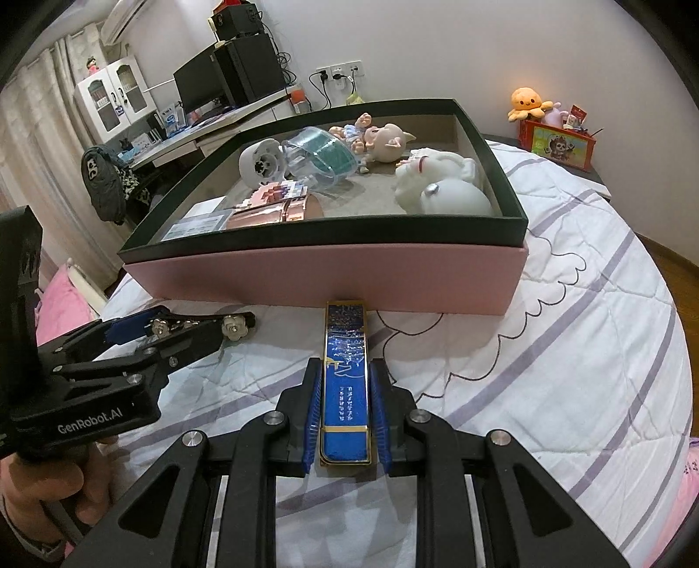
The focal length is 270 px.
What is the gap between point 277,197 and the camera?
189 mm

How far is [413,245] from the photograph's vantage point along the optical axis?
0.101 metres

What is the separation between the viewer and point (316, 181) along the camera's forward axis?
22.0cm

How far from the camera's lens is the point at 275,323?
0.498 ft

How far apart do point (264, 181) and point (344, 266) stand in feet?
0.565

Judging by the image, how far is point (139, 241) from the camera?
18.4 cm

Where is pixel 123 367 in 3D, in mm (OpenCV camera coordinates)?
(-96, 29, 85)

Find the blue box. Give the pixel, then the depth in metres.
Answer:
(344, 385), 0.101 metres

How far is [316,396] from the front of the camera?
0.089 metres

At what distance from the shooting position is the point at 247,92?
0.898 meters

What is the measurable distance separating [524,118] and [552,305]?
104.9 centimetres

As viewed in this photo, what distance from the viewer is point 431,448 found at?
0.199ft

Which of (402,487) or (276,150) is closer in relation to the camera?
(402,487)

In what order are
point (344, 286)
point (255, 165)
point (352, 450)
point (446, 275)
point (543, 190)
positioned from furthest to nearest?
point (255, 165), point (543, 190), point (344, 286), point (446, 275), point (352, 450)

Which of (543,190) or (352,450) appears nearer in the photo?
(352,450)

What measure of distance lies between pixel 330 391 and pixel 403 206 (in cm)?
11.3

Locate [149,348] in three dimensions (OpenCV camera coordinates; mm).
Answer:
(-89, 22, 99)

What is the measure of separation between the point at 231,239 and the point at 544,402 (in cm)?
16.6
